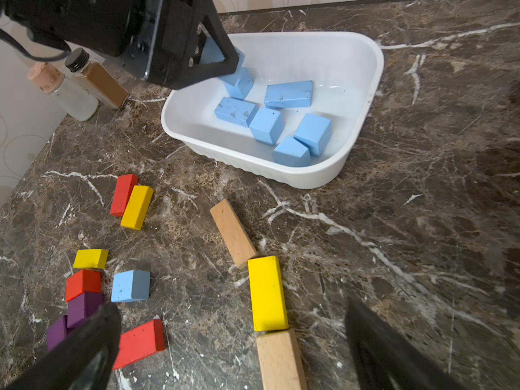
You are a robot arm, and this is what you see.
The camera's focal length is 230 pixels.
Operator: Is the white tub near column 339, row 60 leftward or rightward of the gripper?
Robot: Relative to my fingers, the white tub near column 339, row 60 is on my right.
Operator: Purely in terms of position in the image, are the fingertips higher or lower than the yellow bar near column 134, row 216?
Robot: The fingertips are lower in the image.
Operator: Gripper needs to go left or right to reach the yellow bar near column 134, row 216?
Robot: Aligning the TCP with the yellow bar near column 134, row 216 requires a shift to the left.
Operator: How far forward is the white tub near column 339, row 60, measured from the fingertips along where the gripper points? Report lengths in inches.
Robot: Along the tool axis, the white tub near column 339, row 60 sits beyond the tool tip by 9.3 inches.
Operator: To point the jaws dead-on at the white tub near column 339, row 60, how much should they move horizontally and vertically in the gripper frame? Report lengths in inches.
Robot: To line the gripper up with the white tub near column 339, row 60 in its own frame, it should move 4.8 inches right and 3.5 inches up.
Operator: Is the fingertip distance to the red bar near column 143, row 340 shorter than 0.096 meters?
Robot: No.
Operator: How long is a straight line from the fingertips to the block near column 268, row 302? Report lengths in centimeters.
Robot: Distance from the claw tips to the block near column 268, row 302 is estimated at 13.8 centimeters.
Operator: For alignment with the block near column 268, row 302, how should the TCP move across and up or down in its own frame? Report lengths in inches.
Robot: To center the block near column 268, row 302 on the tool axis, the gripper moves 1.3 inches right and 4.1 inches down.
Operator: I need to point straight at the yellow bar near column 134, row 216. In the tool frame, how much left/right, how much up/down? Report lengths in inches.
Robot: In the gripper's own frame, pointing the fingers straight at the yellow bar near column 134, row 216 calls for a shift of 5.5 inches left and 3.8 inches down.
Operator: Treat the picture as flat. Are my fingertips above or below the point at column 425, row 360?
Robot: The fingertips appear above the point at column 425, row 360 in the picture.
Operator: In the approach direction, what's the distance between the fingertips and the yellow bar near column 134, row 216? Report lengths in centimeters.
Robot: In the pointing direction, the distance still to close between the jaws and the yellow bar near column 134, row 216 is 20.9 centimeters.
